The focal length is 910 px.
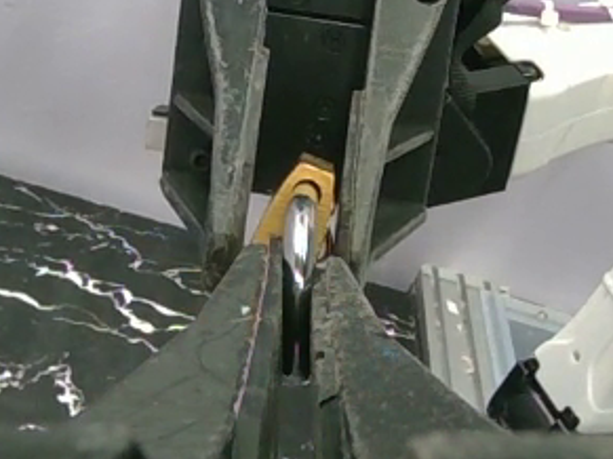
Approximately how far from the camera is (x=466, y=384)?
825 millimetres

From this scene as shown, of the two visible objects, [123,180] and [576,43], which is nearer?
[576,43]

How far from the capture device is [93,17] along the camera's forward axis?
779 millimetres

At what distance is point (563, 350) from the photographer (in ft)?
2.02

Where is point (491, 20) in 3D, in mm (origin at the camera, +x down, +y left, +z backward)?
(-81, -71, -345)

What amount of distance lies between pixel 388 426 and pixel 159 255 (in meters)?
0.75

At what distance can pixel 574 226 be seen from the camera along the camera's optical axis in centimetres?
90.3

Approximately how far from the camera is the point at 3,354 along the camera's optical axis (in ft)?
2.22

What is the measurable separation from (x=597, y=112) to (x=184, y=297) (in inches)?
18.12

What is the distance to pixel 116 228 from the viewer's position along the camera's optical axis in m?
0.83

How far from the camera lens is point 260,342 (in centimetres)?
10.7

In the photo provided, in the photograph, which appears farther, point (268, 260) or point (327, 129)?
point (327, 129)

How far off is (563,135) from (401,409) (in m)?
0.34

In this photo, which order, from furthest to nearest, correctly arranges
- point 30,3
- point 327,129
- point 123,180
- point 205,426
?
point 123,180, point 30,3, point 327,129, point 205,426

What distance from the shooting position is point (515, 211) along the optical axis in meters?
0.90

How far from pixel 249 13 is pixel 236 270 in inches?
3.55

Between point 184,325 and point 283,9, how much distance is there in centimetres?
55.0

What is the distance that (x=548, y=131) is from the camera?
394 millimetres

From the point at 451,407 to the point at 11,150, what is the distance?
819 mm

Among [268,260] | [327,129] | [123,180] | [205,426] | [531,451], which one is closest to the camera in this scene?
[531,451]

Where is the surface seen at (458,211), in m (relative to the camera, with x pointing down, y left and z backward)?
(-0.018, -0.150, -0.901)

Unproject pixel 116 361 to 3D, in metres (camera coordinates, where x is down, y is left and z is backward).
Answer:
(0.100, 0.145, -0.709)
